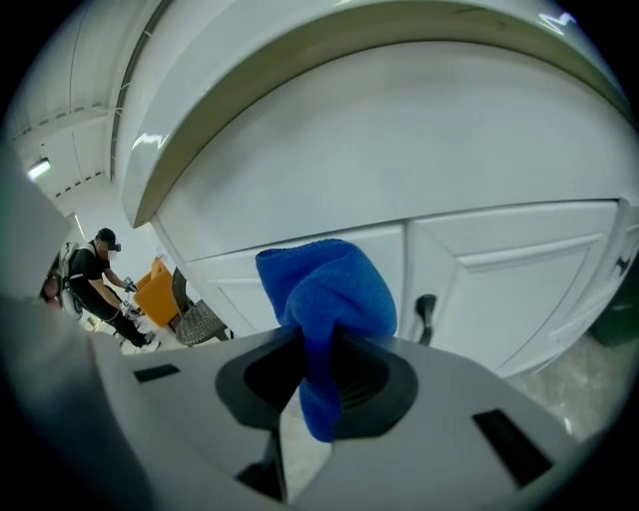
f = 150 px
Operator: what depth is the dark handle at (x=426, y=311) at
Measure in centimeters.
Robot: The scene depth at the dark handle at (x=426, y=311) is 10 centimeters.
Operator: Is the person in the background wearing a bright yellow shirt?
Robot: No, the person's shirt is black.
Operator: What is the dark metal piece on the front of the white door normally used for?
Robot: Pulling the door open
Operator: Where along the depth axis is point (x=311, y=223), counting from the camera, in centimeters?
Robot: Relative to the camera, point (x=311, y=223) sits at a depth of 10 centimeters.
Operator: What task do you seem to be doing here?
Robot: Wiping down furniture
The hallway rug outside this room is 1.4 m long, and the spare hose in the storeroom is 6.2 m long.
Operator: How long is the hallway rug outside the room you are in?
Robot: The hallway rug is 1.4 m long.
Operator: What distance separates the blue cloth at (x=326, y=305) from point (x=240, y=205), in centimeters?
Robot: The straight-line distance between the blue cloth at (x=326, y=305) and point (x=240, y=205) is 10 centimeters.
